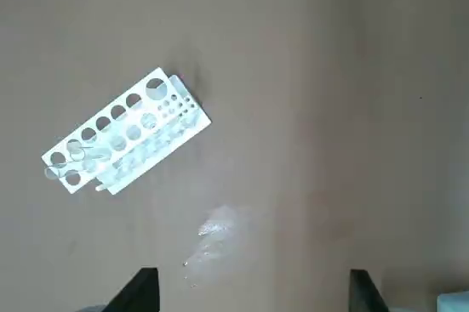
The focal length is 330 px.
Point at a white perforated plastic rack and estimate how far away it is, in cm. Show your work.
Pixel: (156, 116)
Endpoints: (63, 184), (188, 92)
Apparent size = √((188 − 63)² + (184 − 92)²) = 155 px
Actual size ≈ 23.6 cm
Depth = focal length × actual size ÷ apparent size = 330 × 23.6 ÷ 155 = 50.2 cm
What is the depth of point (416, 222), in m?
0.606
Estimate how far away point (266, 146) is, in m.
0.578
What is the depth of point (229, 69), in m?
0.555
